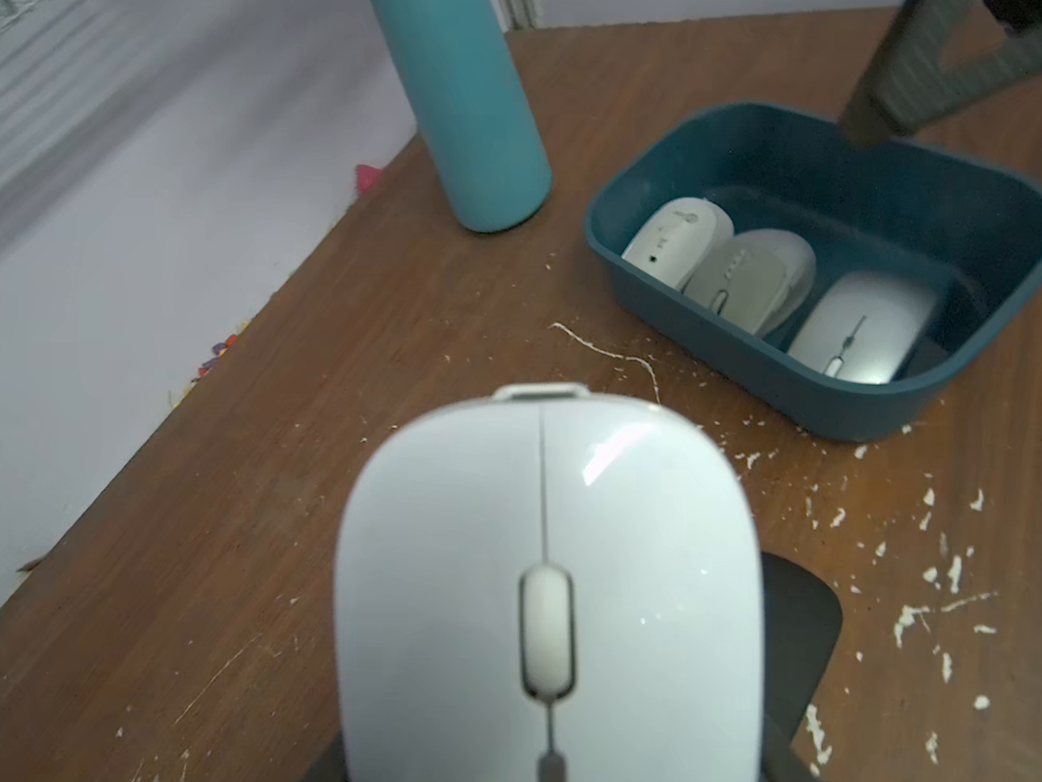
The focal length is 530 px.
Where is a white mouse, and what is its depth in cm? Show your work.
Position in the image: (547, 561)
Edge pixels: (336, 648), (762, 648)
Span in pixels = 762 − 336 = 426 px
True span ≈ 5.5 cm
Depth = focal length × true span ÷ span in pixels = 530 × 5.5 ÷ 426 = 6.8 cm
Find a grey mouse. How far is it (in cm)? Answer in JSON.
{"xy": [869, 320], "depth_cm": 30.5}
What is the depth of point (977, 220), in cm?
30.5
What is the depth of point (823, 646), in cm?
24.1
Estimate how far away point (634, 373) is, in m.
0.370
